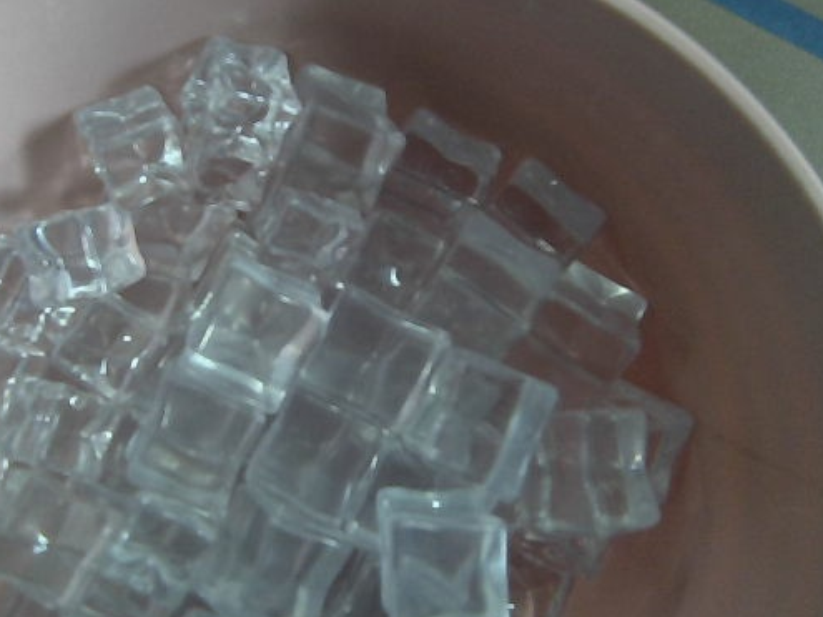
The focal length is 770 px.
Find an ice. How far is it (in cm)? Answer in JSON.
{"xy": [443, 547], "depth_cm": 14.7}
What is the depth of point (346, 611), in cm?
15.7
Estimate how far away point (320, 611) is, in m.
0.16
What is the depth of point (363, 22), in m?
0.15
